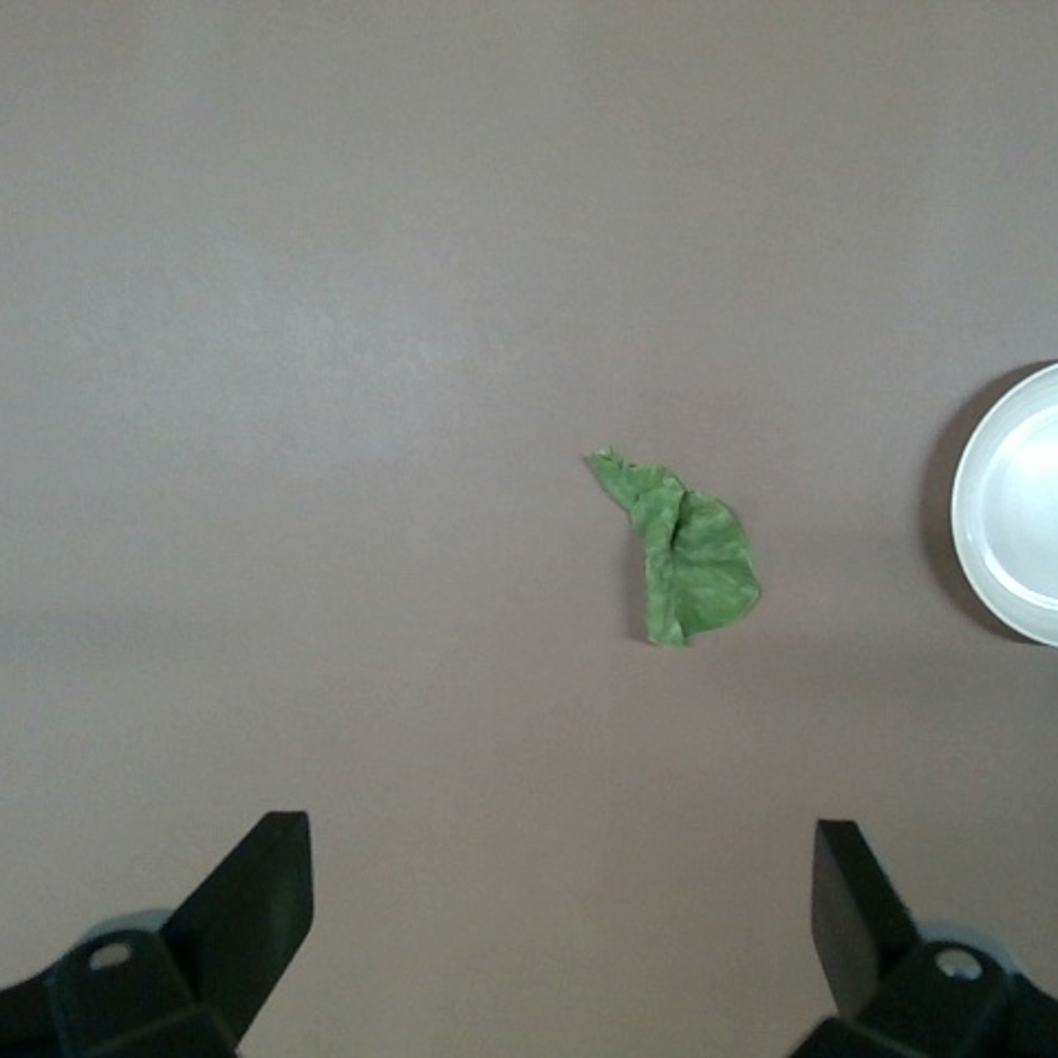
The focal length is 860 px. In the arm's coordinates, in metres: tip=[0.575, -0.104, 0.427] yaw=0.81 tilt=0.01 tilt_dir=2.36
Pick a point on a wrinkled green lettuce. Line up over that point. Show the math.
Wrinkled green lettuce: pixel (702, 583)
Spot straight below the gripper: (603, 577)
Gap right in the picture ≈ 0.067 m
Gap up in the picture ≈ -0.004 m
Picture right, in the arm's axes = (cos(yaw), sin(yaw)) = (cos(0.81), sin(0.81)) = (0.689, 0.724)
Picture up, in the arm's axes = (-sin(yaw), cos(yaw)) = (-0.724, 0.689)
Move = gap right × picture right + gap up × picture up = 0.067 × (0.689, 0.724) + (-0.004) × (-0.724, 0.689) = (0.049, 0.046) m
Goal = tip + move = (0.575, -0.104) + (0.049, 0.046) = (0.624, -0.058) m
Length of the move = √(0.049² + 0.046²) = 0.067 m
Lined up to begin with (within 0.02 m)? 0.067 ≥ 0.02, so no
